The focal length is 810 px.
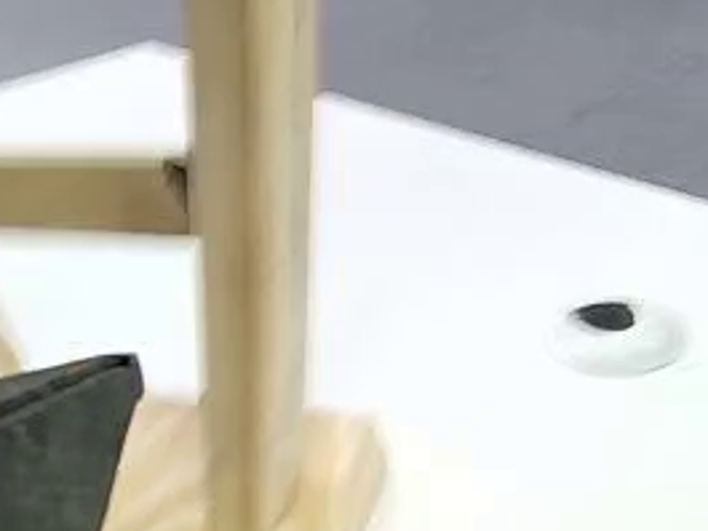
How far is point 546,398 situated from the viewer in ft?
1.008

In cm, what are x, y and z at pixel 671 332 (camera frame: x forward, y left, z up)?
(32.4, -13.3, -2.8)

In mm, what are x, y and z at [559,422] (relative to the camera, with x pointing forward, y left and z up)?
(294, -77, -59)

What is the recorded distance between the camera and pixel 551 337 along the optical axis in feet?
1.106

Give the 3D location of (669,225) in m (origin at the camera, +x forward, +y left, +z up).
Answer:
(0.392, -0.159, 0.020)

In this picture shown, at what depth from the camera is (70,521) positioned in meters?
0.087

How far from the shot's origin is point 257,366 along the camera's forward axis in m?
0.209

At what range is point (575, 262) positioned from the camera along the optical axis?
382mm

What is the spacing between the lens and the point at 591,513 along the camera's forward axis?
0.255 meters

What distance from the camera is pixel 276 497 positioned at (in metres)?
0.248

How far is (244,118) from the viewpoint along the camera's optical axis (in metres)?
0.177

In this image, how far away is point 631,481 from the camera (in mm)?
263
